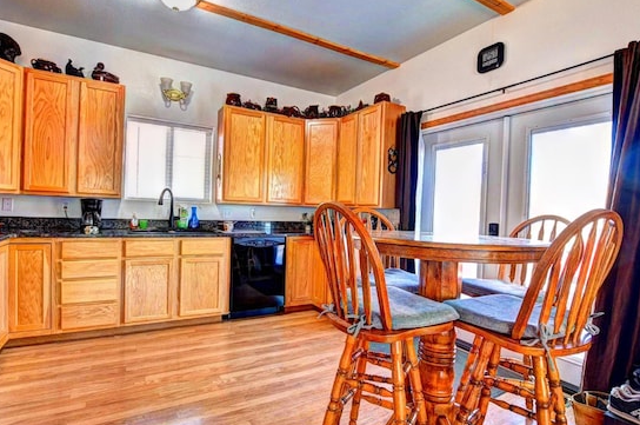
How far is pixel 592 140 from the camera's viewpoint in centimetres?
235

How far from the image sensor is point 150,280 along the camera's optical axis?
3.14 meters

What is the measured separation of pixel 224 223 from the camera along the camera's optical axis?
13.0 ft

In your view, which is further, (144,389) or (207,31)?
(207,31)

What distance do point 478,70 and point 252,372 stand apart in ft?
9.52

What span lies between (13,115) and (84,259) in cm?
123

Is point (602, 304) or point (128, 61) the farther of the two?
point (128, 61)

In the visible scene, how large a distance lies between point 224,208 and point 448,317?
316cm

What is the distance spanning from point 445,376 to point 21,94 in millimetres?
3597

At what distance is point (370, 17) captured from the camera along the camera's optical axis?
2.88 metres

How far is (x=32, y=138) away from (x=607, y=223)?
12.4ft

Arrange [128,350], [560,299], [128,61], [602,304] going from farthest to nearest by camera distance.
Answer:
[128,61] > [128,350] > [602,304] > [560,299]

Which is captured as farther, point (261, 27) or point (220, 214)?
point (220, 214)

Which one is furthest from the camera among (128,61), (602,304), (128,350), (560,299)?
(128,61)

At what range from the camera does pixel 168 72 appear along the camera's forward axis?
3790 millimetres

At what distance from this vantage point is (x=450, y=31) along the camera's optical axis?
3095 mm

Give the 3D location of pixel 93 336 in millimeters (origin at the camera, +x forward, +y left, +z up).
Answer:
(2963, 1904, -1037)

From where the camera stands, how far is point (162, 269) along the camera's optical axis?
126 inches

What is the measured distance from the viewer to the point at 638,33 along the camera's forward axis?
2088 millimetres

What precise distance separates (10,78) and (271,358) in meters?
2.93

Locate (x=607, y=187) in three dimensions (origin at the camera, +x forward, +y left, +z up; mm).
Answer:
(2024, -1583, 135)

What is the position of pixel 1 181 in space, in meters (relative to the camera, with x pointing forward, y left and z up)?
(2.72, 2.46, 0.24)

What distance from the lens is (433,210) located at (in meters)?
3.49
